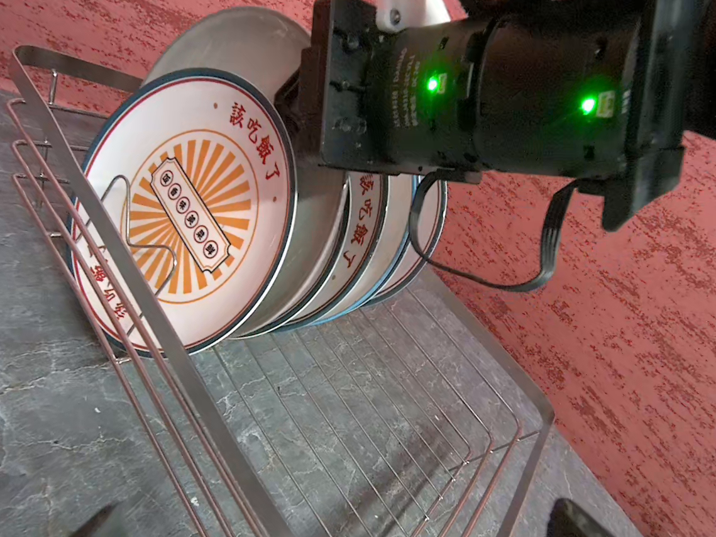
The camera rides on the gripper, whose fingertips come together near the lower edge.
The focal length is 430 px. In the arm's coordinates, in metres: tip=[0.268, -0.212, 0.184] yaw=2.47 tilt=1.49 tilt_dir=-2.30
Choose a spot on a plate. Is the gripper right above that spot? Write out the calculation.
Plate: pixel (188, 156)
Going straight down, the gripper lands: below the picture
Gap right in the picture ≈ -0.084 m
Gap up in the picture ≈ 0.240 m
Picture right, in the arm's axes = (cos(yaw), sin(yaw)) = (cos(2.47), sin(2.47)) = (-0.783, 0.622)
Picture up, in the arm's axes = (-sin(yaw), cos(yaw)) = (-0.622, -0.783)
Move = gap right × picture right + gap up × picture up = -0.084 × (-0.783, 0.622) + 0.240 × (-0.622, -0.783) = (-0.084, -0.240) m
Target = tip + move = (0.268, -0.212) + (-0.084, -0.240) = (0.184, -0.452) m
Length of the move = √((-0.084)² + (-0.240)²) = 0.254 m
Lined up (within 0.02 m)? 0.254 ≥ 0.02, so no
